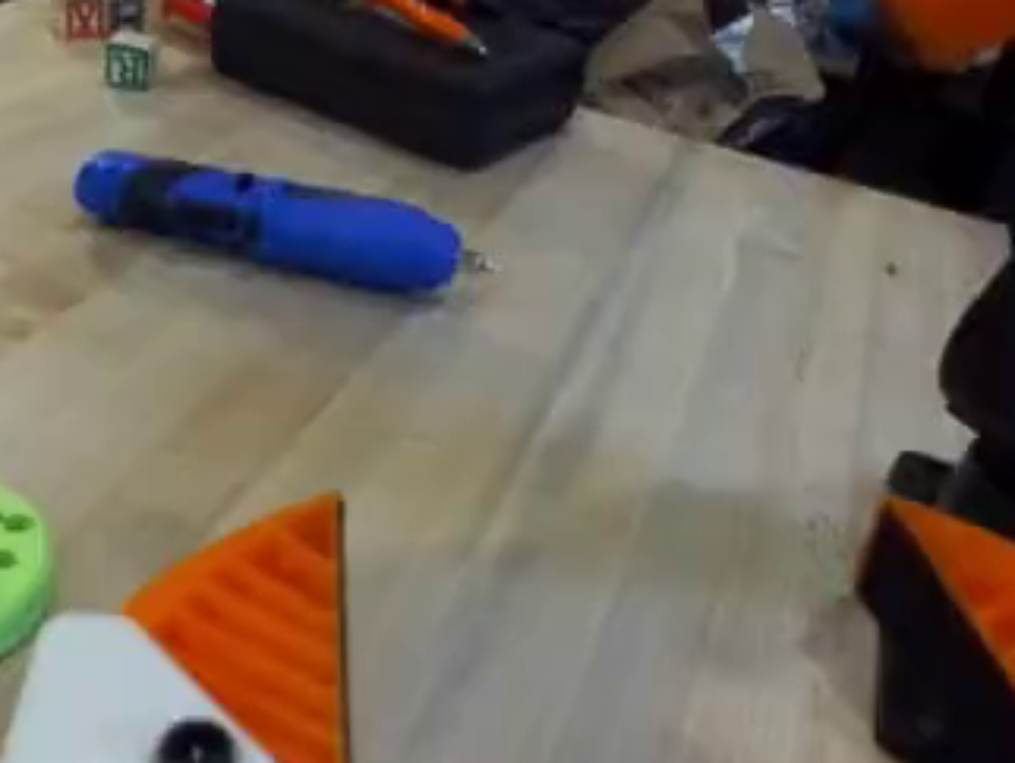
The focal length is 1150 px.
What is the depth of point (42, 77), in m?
0.794
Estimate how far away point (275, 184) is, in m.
0.602
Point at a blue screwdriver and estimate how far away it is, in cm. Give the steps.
Pixel: (272, 212)
Opposite edges: (73, 185), (463, 261)
Size in the image = sqrt((463 - 73)^2 + (261 - 185)^2) = 397 px
Real size ≈ 21.0 cm
Depth = focal length * real size / size in the image = 1150 * 21.0 / 397 = 60.8 cm
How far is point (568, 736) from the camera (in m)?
0.380
